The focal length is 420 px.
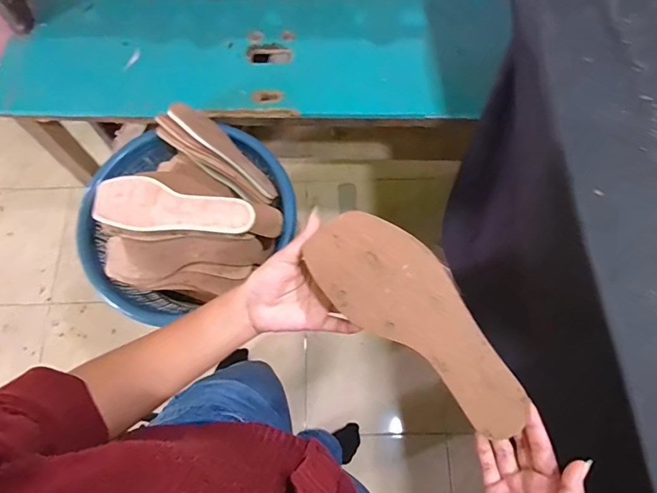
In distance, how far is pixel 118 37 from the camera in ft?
2.95

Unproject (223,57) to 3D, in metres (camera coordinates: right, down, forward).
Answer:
(-0.217, -0.392, 0.884)

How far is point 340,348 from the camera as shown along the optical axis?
1.29m

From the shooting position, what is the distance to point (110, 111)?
0.88 m

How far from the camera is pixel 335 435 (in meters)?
1.19

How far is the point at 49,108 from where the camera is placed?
2.837 feet

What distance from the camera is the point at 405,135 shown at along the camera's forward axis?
1.21 meters

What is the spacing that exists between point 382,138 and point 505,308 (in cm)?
59.6

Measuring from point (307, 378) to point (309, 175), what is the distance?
661 millimetres

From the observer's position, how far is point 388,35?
0.90 metres

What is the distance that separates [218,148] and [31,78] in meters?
0.42

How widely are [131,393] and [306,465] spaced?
6.53 inches

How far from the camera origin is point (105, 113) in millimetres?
882

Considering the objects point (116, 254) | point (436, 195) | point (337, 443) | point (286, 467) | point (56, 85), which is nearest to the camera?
point (286, 467)

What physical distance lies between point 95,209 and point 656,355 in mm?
760

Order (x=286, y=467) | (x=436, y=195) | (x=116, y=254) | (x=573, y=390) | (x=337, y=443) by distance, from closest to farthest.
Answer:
(x=286, y=467), (x=573, y=390), (x=116, y=254), (x=337, y=443), (x=436, y=195)

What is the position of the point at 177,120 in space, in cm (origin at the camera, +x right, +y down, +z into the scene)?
(-27.4, -22.8, 77.6)

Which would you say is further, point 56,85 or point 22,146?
point 22,146

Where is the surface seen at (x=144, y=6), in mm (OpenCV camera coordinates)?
(-403, -526, 942)

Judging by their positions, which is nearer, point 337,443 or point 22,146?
point 337,443

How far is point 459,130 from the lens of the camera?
118.9cm

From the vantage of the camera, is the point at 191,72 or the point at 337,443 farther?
the point at 337,443

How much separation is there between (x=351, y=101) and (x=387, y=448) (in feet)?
3.13
